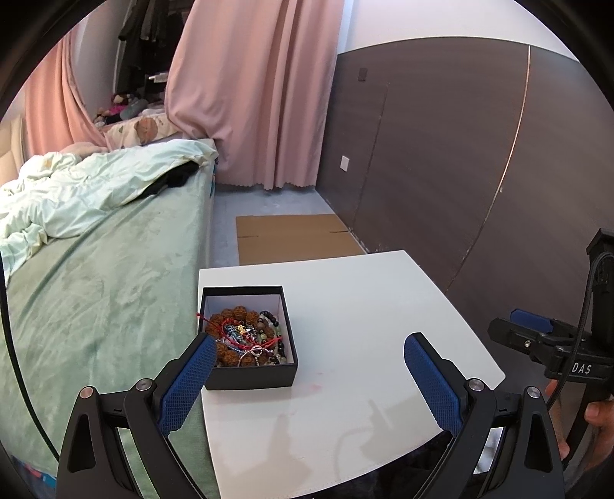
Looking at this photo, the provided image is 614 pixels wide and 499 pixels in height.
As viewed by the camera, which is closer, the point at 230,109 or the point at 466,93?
the point at 466,93

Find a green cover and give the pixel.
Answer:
[88, 292]

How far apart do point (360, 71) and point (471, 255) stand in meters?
1.224

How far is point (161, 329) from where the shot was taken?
0.282 metres

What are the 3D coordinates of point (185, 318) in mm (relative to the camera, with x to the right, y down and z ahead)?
(-183, 76, 312)

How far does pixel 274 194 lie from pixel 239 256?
80.6cm

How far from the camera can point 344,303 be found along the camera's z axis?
0.378 metres

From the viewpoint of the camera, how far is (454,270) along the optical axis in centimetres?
74.5

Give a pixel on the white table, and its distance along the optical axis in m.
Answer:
[365, 326], 0.344 m

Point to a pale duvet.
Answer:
(77, 200)

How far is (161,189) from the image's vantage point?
0.619 metres

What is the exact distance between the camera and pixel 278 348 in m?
0.278

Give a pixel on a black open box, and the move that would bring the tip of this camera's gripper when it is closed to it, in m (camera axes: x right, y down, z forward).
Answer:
(250, 380), offset (-0.062, 0.086, 0.096)

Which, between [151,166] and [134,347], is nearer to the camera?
[134,347]

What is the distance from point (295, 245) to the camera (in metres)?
1.268

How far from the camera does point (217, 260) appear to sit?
3.554 ft

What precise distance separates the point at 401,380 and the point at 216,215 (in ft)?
4.697

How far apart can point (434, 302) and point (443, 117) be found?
0.737m

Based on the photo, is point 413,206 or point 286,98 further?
point 286,98

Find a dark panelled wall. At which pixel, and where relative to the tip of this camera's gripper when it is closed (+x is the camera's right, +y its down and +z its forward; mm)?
(480, 173), offset (559, -340, 448)

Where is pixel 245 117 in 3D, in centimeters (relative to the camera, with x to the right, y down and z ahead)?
(-42.1, -98.6, 129.4)

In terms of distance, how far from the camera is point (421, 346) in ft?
0.301
